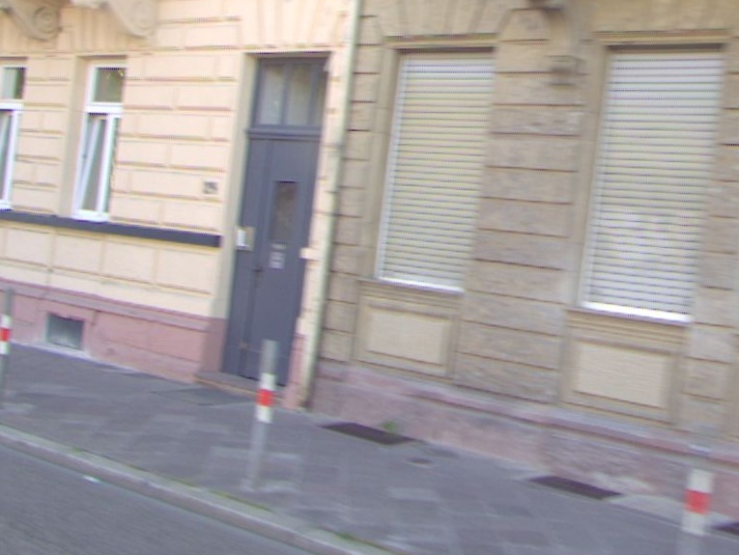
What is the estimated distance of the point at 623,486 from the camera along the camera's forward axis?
7.59 metres

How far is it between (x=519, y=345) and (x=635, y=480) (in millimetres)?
1533

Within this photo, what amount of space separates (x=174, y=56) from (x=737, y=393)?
738 cm

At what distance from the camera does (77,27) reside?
13.1m

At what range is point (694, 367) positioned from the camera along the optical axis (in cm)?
737

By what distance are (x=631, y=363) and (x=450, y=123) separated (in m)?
2.92

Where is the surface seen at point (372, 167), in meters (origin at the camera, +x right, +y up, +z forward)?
(0.06, 0.99, 9.81)

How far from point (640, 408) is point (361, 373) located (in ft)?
9.44

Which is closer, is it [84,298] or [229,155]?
[229,155]

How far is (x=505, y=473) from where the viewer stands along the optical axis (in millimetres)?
7876

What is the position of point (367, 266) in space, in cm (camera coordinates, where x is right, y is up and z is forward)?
(1, 10, 982)

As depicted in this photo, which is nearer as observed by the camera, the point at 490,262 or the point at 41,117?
the point at 490,262

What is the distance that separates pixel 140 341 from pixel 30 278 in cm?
232

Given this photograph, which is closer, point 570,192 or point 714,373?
point 714,373

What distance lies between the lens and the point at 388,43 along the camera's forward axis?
32.1 feet

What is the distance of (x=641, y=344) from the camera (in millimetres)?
7753

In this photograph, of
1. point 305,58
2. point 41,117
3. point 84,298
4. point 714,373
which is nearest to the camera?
point 714,373

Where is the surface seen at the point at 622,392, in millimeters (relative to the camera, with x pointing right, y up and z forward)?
(1978, -872, 7825)

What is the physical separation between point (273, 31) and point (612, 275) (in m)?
4.55

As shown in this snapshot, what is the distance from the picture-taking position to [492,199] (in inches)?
347

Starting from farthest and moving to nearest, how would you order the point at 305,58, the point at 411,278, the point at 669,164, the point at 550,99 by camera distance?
the point at 305,58
the point at 411,278
the point at 550,99
the point at 669,164

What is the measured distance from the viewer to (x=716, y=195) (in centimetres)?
739

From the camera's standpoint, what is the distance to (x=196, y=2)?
11.6 m
